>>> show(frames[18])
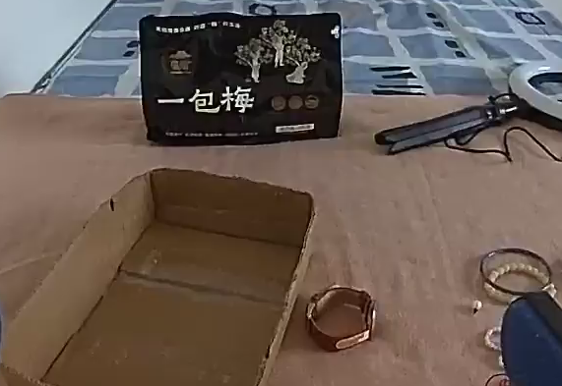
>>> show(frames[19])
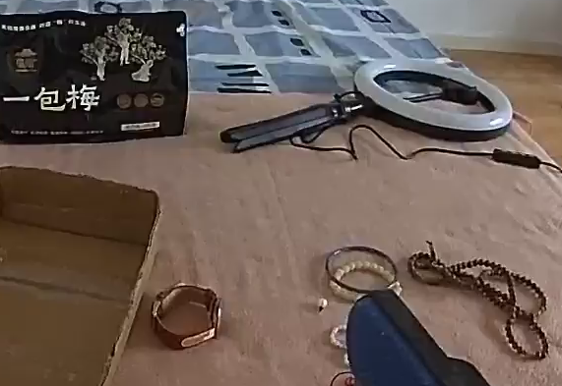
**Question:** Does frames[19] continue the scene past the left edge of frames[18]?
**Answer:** no

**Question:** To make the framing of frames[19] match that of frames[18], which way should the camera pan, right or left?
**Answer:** left

